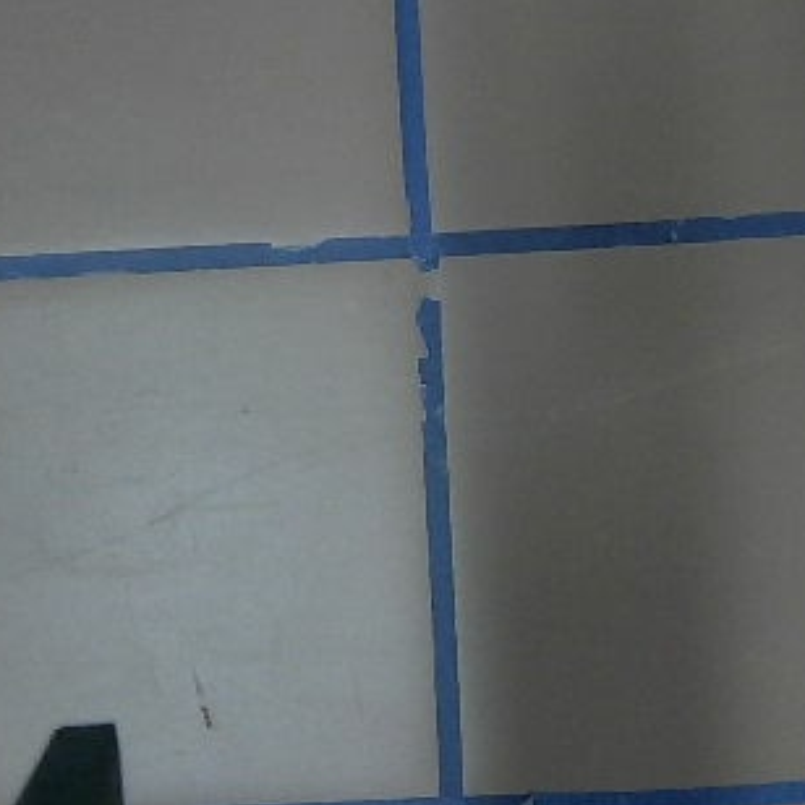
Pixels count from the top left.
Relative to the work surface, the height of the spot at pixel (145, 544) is 0.0 cm.
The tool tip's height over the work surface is 34.9 cm.
